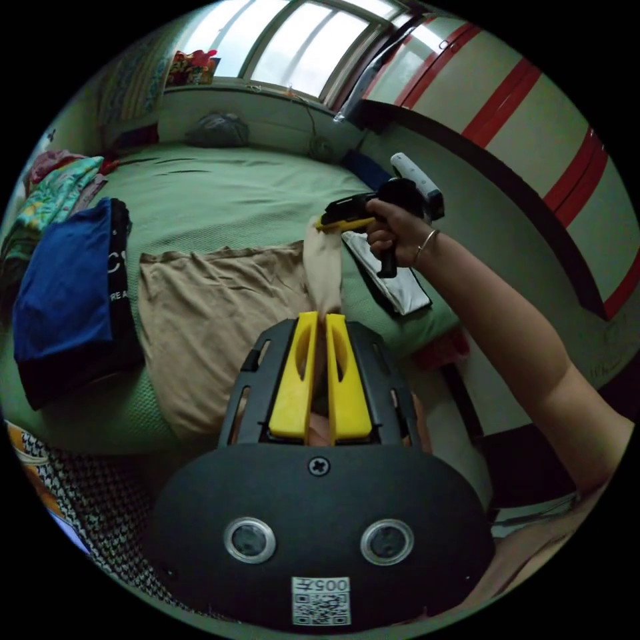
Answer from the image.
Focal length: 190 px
### From the viewpoint of this shot, is pixel <401, 315> under 300 mm away? Yes or no?
no

### Is the separation between pixel <457, 222> and the camera under 2000 mm? Yes or no?
yes

### Does pixel <407, 311> fall at a range of less than 300 mm from the camera? Yes or no?
no

### What is the Euclidean distance between pixel <407, 311> and pixel <198, 223>?
about 844 mm

### Pixel <449, 418> from pixel <223, 325>, distance?
about 2081 mm

